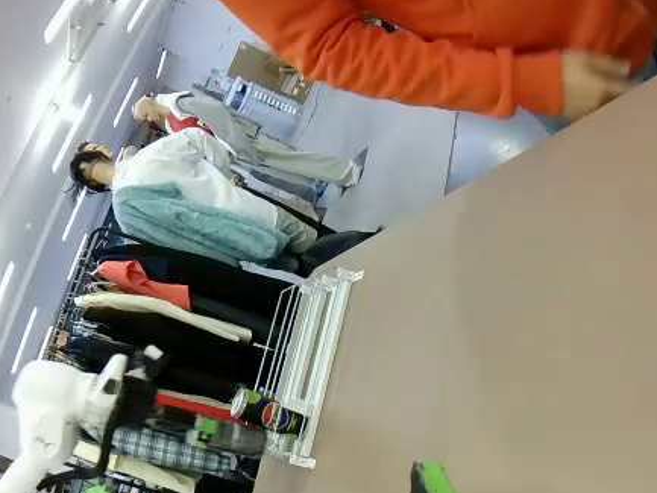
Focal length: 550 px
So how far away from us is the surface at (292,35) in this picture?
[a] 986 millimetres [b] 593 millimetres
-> b
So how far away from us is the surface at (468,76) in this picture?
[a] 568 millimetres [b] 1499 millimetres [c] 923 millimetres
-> a
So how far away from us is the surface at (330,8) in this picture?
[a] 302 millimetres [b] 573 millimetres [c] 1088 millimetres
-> b
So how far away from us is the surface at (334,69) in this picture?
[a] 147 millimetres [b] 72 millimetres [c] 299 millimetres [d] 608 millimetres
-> d
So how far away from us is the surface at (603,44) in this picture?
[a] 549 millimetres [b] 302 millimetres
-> a
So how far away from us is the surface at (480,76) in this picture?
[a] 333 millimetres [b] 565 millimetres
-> b
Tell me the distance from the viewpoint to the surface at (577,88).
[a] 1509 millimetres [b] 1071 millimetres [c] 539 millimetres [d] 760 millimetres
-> c
